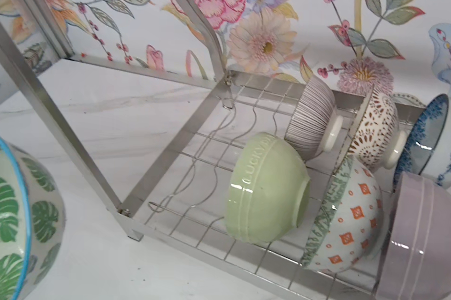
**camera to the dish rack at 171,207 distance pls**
approximately 44.7 cm

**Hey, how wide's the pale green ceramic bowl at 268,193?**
approximately 8.0 cm

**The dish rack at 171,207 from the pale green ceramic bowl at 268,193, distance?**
approximately 20.7 cm

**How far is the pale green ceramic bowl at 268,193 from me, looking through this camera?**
approximately 29.6 cm

